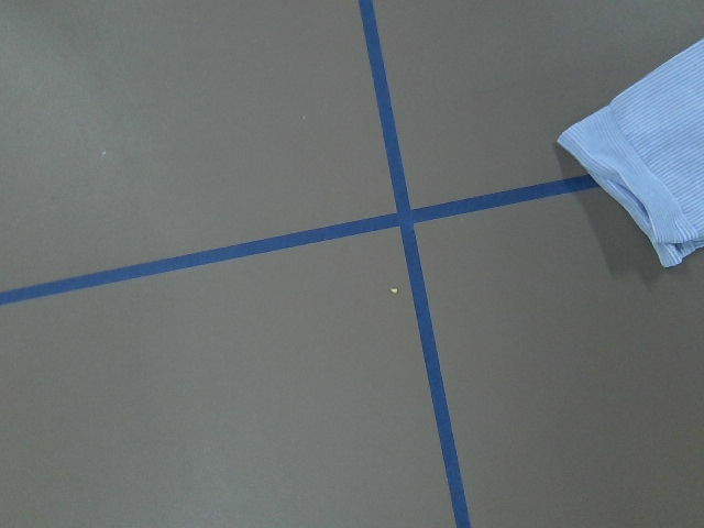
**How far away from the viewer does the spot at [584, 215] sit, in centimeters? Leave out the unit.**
35.5

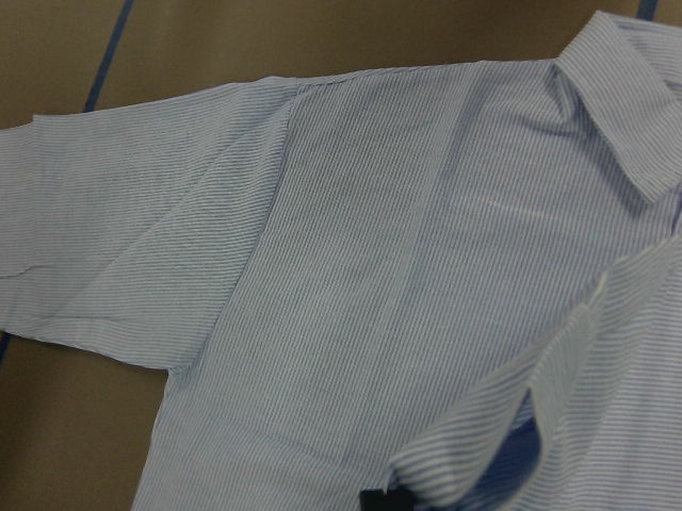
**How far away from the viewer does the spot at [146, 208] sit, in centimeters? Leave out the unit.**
37.6

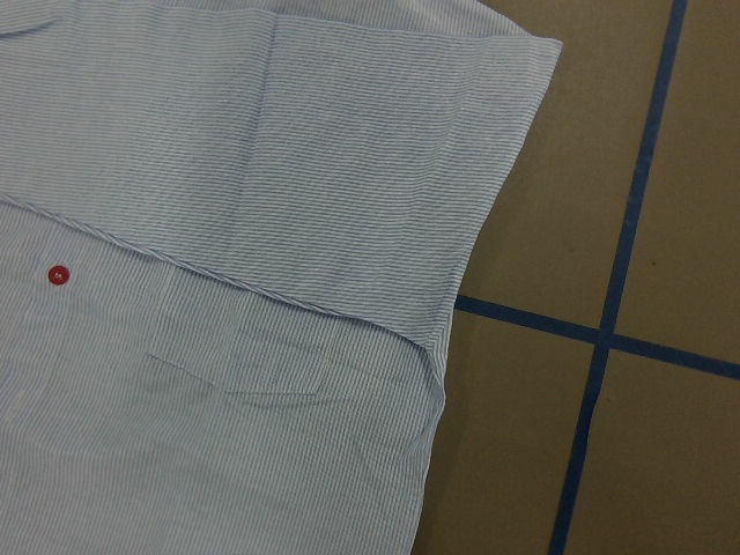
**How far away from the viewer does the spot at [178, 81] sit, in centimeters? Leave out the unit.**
36.1

